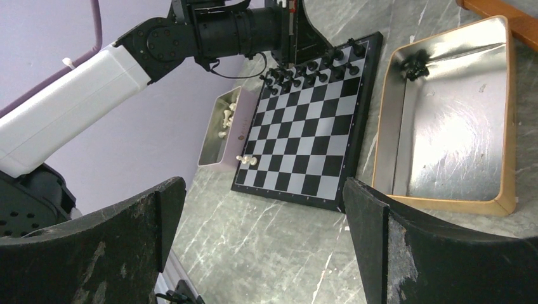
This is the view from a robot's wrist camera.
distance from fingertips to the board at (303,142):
12.5 inches
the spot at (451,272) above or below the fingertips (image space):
below
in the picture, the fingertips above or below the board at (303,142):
below
